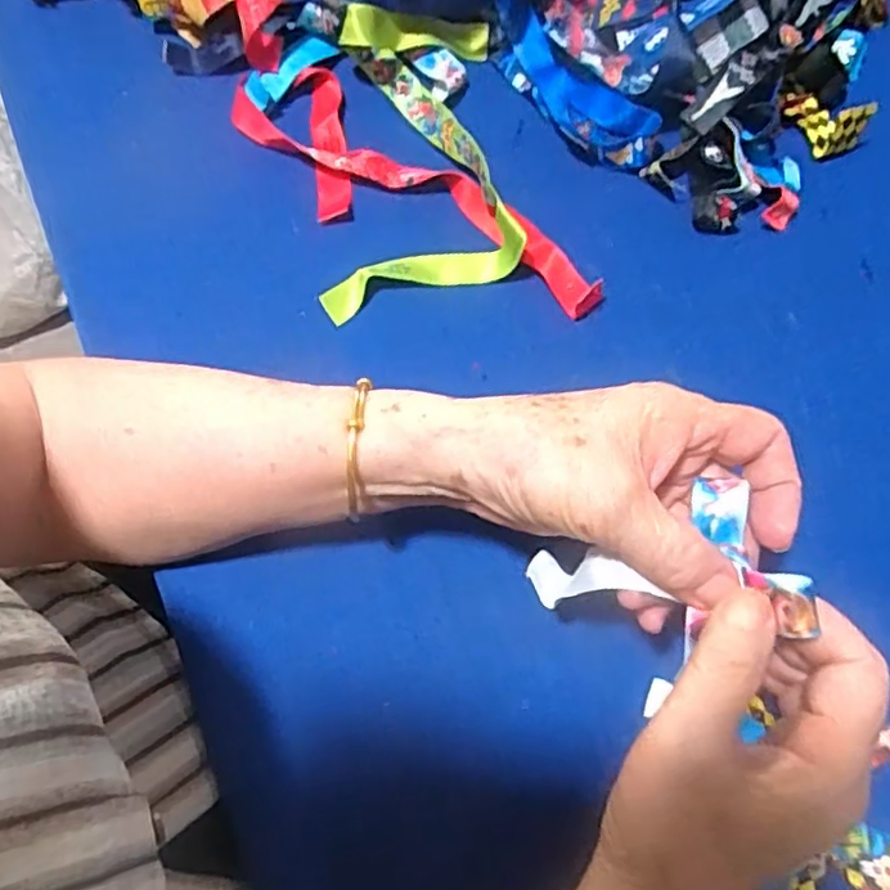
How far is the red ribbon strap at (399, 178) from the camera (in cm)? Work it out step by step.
Edge pixels: (294, 79), (591, 311)
Actual size ≈ 21.6 cm
Size in the image = √((591 - 294)² + (311 - 79)²) = 377 px
Focal length ≈ 730 px
Distance from the camera = focal length × actual size / size in the image = 730 × 21.6 / 377 = 41.8 cm
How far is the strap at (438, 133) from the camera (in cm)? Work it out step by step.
Edge pixels: (362, 4), (340, 327)
Actual size ≈ 18.4 cm
Size in the image = √((362 - 340)² + (327 - 4)²) = 324 px
Distance from the camera = focal length × actual size / size in the image = 730 × 18.4 / 324 = 41.5 cm
